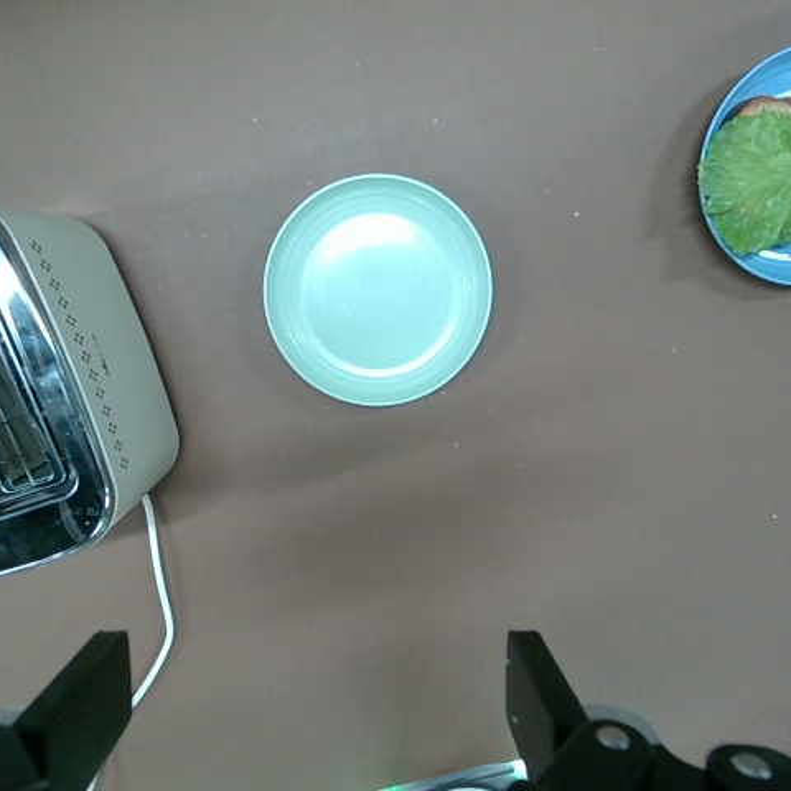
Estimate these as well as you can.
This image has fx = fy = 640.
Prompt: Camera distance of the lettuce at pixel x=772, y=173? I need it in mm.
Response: 516 mm

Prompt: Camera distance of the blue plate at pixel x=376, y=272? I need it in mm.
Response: 571 mm

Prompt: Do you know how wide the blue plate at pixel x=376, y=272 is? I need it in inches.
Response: 8 in

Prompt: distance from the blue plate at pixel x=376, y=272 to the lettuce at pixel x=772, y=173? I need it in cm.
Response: 33 cm

